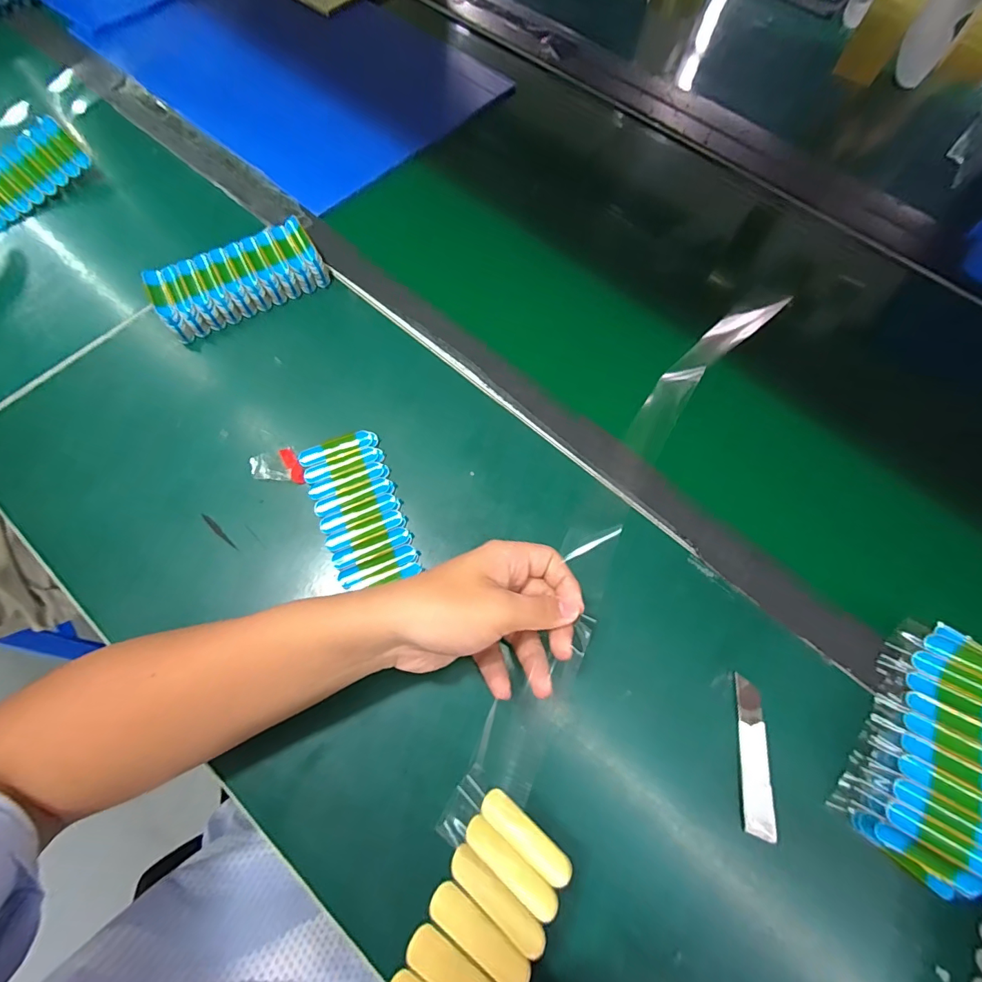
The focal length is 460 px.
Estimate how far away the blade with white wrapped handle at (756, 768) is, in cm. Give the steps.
Opposite edges: (746, 679), (761, 840)
Actual size: about 11.3 cm
Size in the image = sqrt((761 - 746)^2 + (840 - 679)^2) = 162 px
Depth = focal length * actual size / size in the image = 460 * 11.3 / 162 = 32.1 cm
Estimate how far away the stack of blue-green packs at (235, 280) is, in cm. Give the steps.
Opposite edges: (155, 312), (317, 250)
Actual size: about 16.7 cm
Size in the image = sqrt((317 - 155)^2 + (312 - 250)^2) = 173 px
Depth = focal length * actual size / size in the image = 460 * 16.7 / 173 = 44.4 cm
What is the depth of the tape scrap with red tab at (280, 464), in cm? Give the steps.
Opposite edges: (249, 462), (303, 469)
Actual size: about 4.6 cm
Size in the image = sqrt((303 - 249)^2 + (469 - 462)^2) = 54 px
Depth = focal length * actual size / size in the image = 460 * 4.6 / 54 = 39.2 cm
